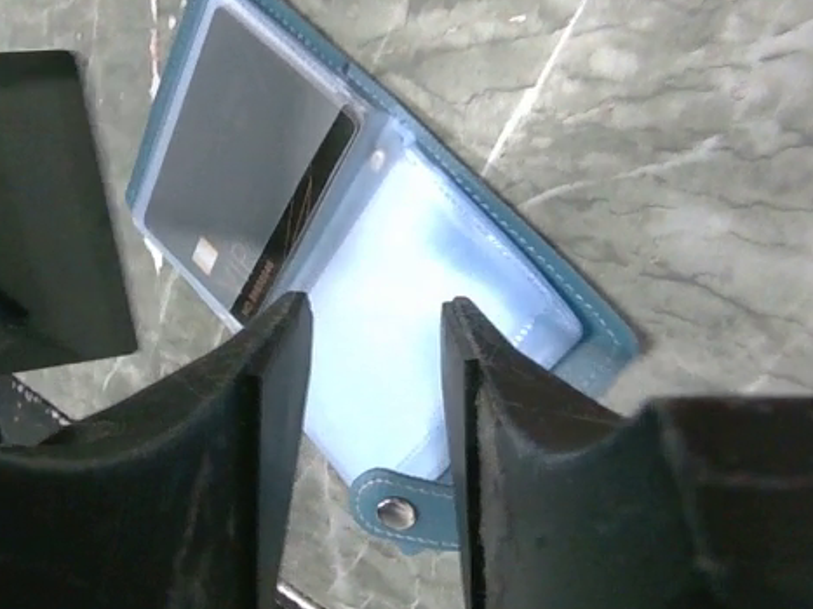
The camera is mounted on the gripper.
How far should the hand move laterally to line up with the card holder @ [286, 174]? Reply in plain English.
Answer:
Centering the tool tip on the card holder @ [286, 174] calls for a sideways translation of 29 mm to the left.
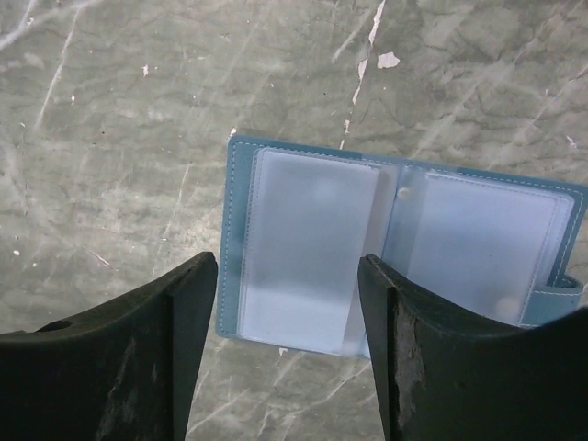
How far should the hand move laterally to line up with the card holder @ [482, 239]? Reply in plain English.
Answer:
Centering the tool tip on the card holder @ [482, 239] calls for a sideways translation of 86 mm to the right.
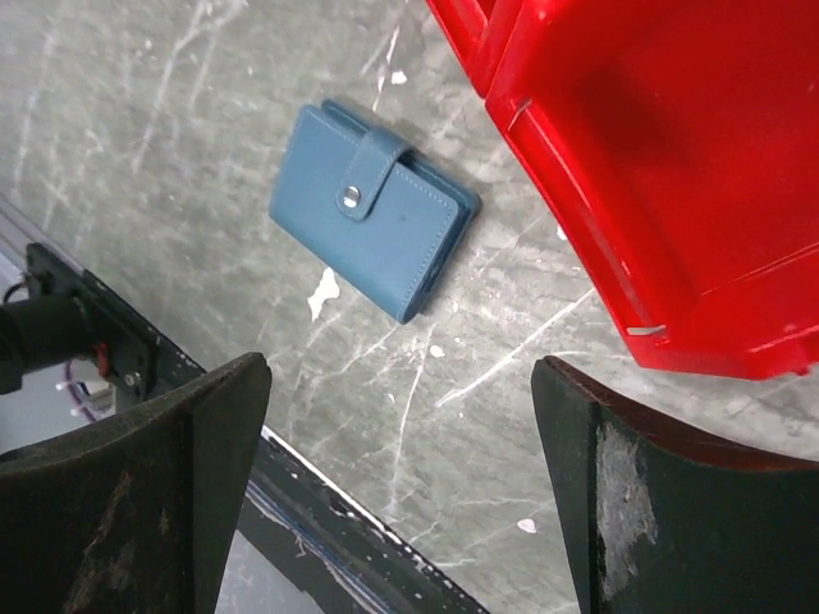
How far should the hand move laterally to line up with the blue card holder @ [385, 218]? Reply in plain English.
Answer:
Centering the tool tip on the blue card holder @ [385, 218] calls for a sideways translation of 14 mm to the left.
